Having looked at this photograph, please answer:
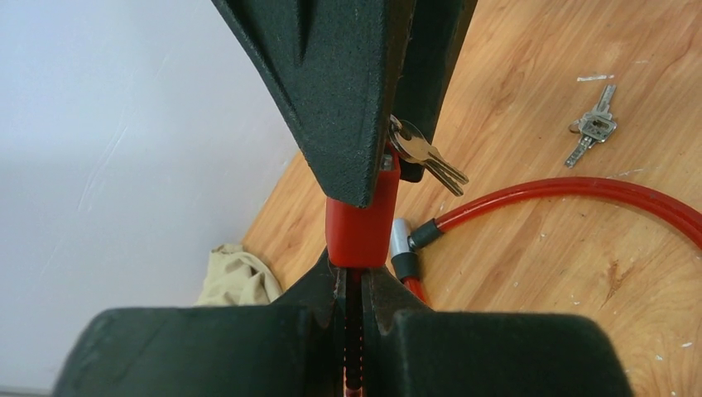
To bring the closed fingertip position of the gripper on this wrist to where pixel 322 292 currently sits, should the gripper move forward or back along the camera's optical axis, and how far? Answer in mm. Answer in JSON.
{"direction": "back", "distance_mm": 61}

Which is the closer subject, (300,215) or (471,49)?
(471,49)

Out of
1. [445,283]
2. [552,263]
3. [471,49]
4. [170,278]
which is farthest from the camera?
[170,278]

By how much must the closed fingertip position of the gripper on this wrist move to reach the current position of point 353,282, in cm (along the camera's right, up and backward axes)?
(0.0, -0.4, 5.0)

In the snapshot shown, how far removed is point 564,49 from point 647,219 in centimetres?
17.3

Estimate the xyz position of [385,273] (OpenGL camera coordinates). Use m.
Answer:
(0.008, -0.020, -0.103)

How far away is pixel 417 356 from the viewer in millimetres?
31

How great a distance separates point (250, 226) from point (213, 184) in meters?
0.100

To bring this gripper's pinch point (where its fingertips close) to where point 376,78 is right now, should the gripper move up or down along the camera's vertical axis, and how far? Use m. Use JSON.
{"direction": "up", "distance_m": 0.043}

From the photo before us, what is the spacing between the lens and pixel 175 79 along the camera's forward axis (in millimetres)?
501

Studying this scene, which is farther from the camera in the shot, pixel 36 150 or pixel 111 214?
pixel 111 214

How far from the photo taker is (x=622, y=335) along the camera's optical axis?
0.198 meters

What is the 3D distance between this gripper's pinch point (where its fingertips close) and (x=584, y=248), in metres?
0.169

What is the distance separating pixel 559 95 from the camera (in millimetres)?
293

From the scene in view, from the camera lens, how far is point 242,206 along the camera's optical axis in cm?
61.8

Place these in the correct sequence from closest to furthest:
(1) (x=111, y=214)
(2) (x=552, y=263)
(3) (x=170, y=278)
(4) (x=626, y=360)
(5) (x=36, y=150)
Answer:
(4) (x=626, y=360) < (2) (x=552, y=263) < (5) (x=36, y=150) < (1) (x=111, y=214) < (3) (x=170, y=278)

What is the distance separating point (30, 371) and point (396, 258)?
0.640m

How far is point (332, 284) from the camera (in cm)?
9.4

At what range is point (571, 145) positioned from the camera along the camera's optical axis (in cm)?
26.7

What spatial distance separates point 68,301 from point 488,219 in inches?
24.58

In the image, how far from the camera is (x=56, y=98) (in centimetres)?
44.9

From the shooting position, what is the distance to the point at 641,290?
0.200m

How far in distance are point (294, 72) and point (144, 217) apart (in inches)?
22.43

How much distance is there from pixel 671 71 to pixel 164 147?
0.576m

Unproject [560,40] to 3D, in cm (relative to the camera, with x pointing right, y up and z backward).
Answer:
(18.1, 14.3, -31.4)

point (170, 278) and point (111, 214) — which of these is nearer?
point (111, 214)

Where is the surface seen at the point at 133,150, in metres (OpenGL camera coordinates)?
(-0.322, 0.074, -0.511)
